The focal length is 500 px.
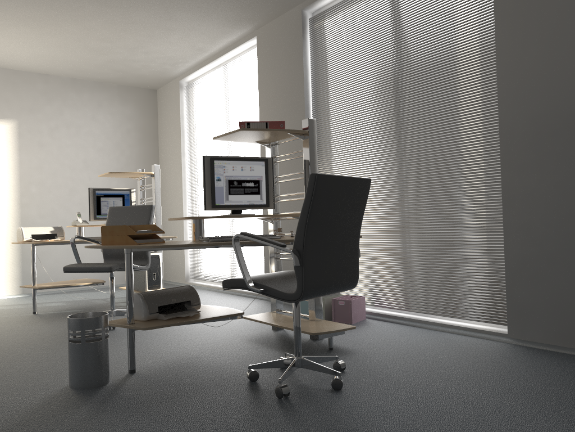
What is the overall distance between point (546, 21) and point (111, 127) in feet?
19.6

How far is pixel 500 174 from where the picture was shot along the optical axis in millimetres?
3369

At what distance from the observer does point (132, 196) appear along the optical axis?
19.1ft

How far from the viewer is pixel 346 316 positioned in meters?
4.04

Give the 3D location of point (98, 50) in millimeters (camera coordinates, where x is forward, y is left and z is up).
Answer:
(5992, 2274, 1990)

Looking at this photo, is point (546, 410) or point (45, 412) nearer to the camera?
point (546, 410)

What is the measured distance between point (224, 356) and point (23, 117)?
5.16 meters

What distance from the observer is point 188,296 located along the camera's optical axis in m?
3.17

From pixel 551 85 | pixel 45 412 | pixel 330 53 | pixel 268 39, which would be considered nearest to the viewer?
pixel 45 412

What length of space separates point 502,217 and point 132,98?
5.92 metres

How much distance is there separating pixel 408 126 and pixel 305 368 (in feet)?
7.32

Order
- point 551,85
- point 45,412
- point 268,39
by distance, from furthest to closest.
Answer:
point 268,39
point 551,85
point 45,412

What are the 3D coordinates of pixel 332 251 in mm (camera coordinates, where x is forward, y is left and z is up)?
(2459, -220, -173)

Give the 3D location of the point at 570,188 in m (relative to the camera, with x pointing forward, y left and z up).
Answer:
(2.94, -1.67, 0.16)

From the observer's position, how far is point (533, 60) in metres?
3.10

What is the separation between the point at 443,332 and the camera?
3615 millimetres

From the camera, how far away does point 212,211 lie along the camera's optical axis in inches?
258

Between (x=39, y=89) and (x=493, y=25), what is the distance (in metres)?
5.85

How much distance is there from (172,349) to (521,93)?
2.83 meters

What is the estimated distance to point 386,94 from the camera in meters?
4.15

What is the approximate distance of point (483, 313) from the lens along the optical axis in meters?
3.48

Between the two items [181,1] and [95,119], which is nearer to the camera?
[181,1]
